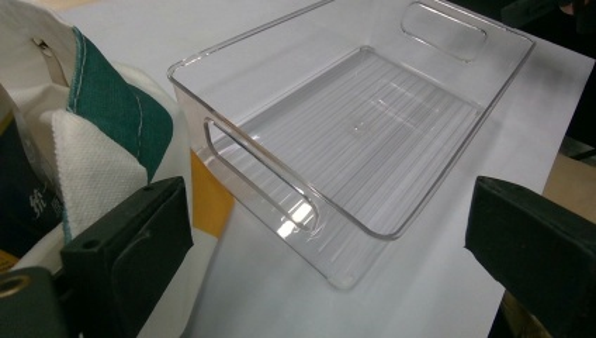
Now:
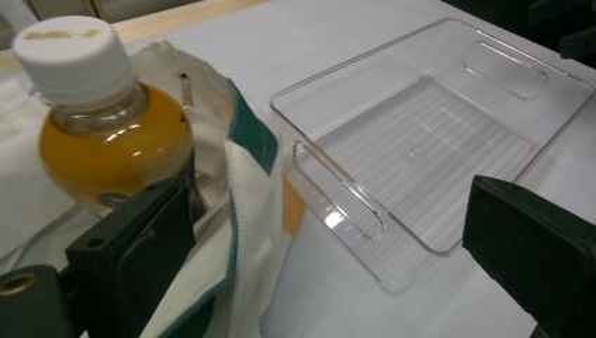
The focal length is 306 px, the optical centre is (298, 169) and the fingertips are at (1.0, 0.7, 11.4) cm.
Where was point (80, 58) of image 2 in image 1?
out of view
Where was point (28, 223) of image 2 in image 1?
out of view
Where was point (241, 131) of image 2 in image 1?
[91, 99]
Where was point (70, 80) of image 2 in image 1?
out of view
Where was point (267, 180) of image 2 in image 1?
[132, 164]
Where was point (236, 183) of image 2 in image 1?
[67, 171]
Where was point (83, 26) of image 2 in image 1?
out of view
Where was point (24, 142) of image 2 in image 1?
out of view
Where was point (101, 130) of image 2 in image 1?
out of view
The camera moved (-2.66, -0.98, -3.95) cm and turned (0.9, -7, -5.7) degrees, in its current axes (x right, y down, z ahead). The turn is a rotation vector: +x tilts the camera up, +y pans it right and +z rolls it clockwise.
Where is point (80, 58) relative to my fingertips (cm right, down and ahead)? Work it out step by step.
In image 1: out of view, so can't triangulate
Estimated depth: about 9.4 cm
Right of the camera = (x - centre x) * depth / focal length = (80 - 298) * 9.4 / 306 = -6.7 cm
Down from the camera = (y - centre y) * depth / focal length = (58 - 169) * 9.4 / 306 = -3.4 cm
Offset = (right, down, depth) - fingertips = (-6.7, -3.4, 9.4) - (1.0, 0.7, 11.4) = (-7.7, -4.1, -2.0) cm
Would the fingertips close on that exact spot? no
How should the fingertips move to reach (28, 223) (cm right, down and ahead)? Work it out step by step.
In image 1: out of view, so can't triangulate
Estimated depth: about 17.9 cm
Right of the camera = (x - centre x) * depth / focal length = (28 - 298) * 17.9 / 306 = -15.8 cm
Down from the camera = (y - centre y) * depth / focal length = (223 - 169) * 17.9 / 306 = 3.2 cm
Offset = (right, down, depth) - fingertips = (-15.8, 3.2, 17.9) - (1.0, 0.7, 11.4) = (-16.8, 2.5, 6.5) cm
Would the fingertips close on that exact spot? no
